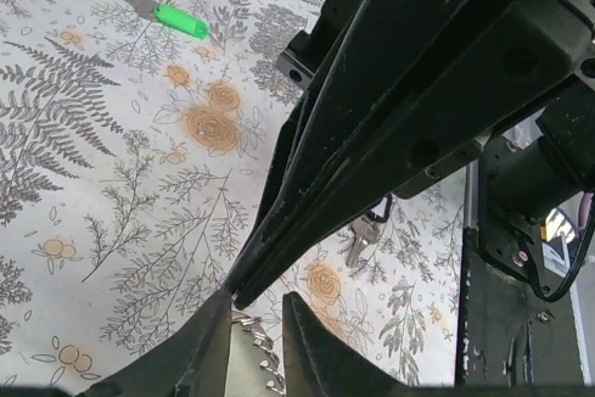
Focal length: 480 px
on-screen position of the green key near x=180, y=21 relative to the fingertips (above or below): above
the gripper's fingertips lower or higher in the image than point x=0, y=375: higher
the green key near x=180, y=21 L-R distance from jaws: left by 68mm
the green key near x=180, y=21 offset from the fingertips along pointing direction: 319mm
